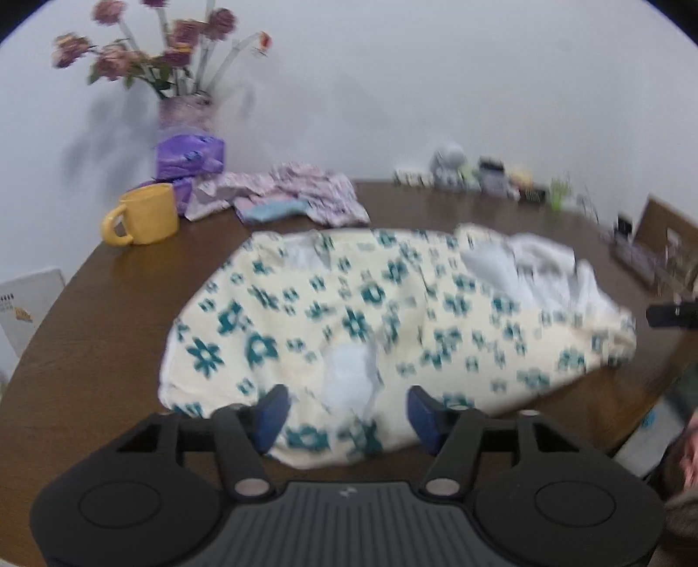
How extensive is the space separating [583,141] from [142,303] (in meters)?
1.476

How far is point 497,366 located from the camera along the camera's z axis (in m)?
0.250

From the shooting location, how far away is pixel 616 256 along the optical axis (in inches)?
22.79

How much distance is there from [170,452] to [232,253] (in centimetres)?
38.0

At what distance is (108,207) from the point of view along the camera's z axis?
65.5 cm

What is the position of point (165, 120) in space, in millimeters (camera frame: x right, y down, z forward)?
(-379, -408, 505)

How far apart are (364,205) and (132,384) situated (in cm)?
52.5

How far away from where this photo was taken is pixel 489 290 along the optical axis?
13.62 inches

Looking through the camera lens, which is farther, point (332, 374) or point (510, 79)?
point (510, 79)

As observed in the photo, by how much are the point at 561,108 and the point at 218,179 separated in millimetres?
1160

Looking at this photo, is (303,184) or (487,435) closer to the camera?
(487,435)

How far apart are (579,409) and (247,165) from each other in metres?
0.819

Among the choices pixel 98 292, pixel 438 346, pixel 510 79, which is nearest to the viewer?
pixel 438 346

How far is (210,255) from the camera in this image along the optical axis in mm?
407

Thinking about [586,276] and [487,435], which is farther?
[586,276]

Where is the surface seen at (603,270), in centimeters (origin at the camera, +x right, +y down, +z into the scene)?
(50.6, -9.0, 49.3)

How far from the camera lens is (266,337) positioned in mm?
247

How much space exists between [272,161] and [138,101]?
1.310ft

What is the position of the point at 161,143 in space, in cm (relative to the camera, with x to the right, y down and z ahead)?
(-33.2, -30.8, 44.8)

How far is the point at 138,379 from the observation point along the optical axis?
225mm

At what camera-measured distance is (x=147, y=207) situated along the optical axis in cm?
40.6

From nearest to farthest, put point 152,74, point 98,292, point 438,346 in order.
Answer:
point 438,346
point 98,292
point 152,74

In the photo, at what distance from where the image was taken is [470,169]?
88.3cm
